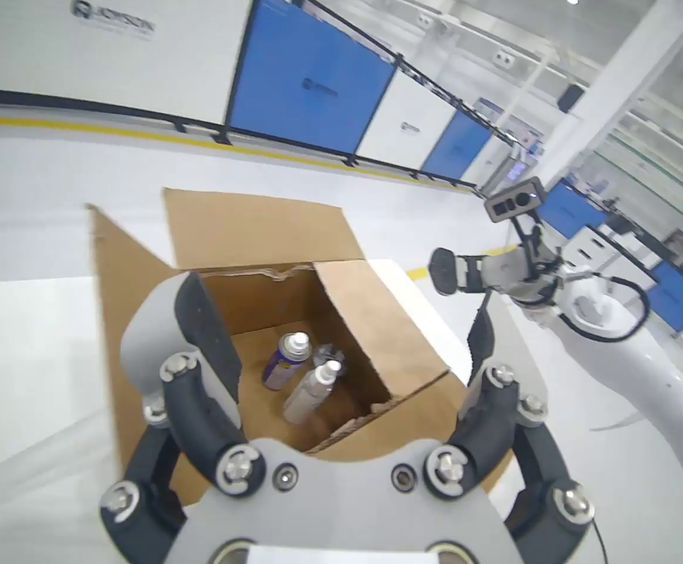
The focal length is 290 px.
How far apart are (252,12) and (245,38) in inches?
5.97

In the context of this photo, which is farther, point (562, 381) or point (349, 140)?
point (349, 140)

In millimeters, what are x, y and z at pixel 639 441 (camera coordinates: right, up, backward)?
(2311, -1241, -1958)

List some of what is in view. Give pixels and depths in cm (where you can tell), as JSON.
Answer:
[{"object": "white bottle", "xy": [312, 392], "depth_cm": 36.9}, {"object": "clear bottle", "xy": [330, 358]}, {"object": "purple spray can", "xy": [283, 361], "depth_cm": 38.9}]

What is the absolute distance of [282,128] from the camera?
2.386 meters

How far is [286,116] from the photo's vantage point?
7.633 feet

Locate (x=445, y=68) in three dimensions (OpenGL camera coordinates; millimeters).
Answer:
(1996, 4122, -5218)

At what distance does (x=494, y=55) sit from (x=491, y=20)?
0.577 meters

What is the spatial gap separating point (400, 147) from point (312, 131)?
121.7 centimetres

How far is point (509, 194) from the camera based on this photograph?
35.1cm

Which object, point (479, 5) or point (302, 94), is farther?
point (479, 5)

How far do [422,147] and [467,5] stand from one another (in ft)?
12.293

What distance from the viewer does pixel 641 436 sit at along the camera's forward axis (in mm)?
2003

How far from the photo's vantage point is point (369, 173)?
3198 millimetres

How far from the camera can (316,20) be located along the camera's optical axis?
190.3cm

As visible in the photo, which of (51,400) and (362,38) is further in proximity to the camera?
(362,38)

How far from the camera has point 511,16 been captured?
4396 millimetres

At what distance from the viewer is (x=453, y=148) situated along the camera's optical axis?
3.713m
